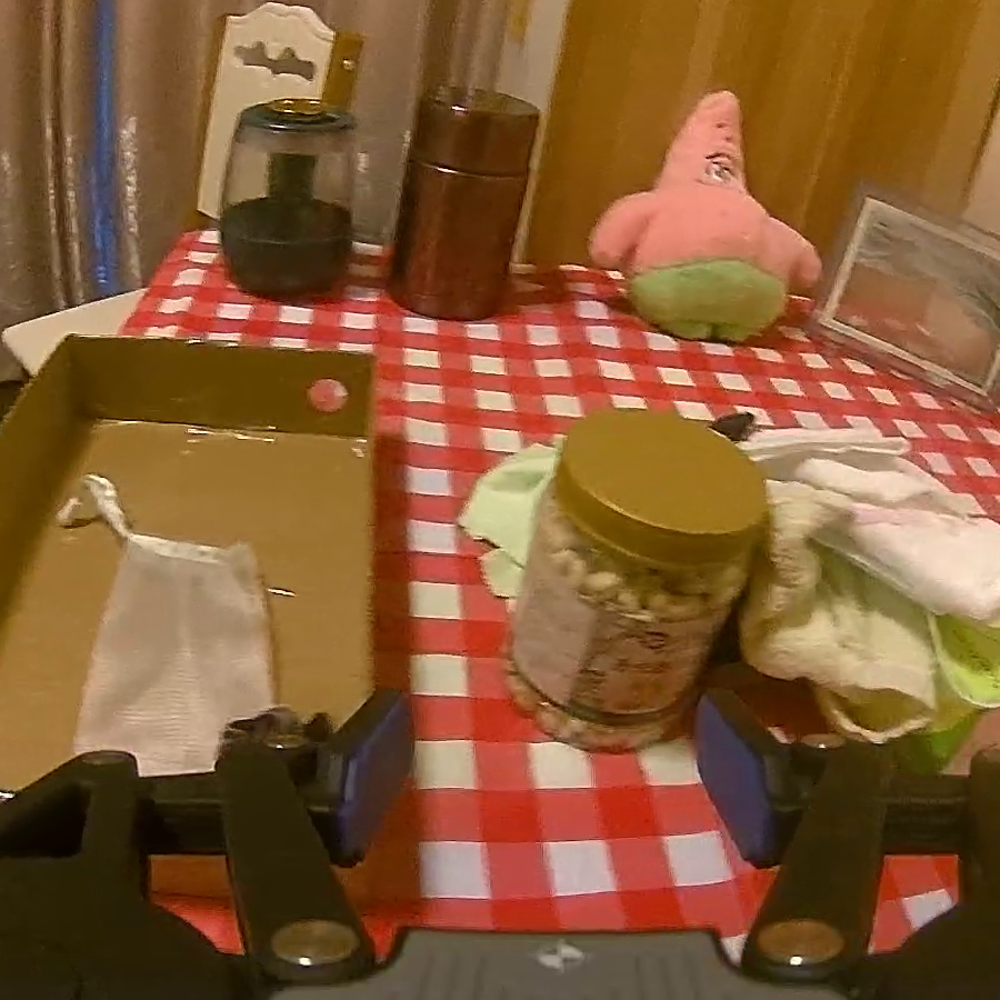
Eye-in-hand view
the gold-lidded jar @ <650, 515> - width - 9.3 cm
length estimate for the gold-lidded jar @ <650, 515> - 16.5 cm
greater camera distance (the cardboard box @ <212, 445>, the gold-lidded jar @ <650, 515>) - the cardboard box
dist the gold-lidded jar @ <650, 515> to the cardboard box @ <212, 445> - 33.2 cm
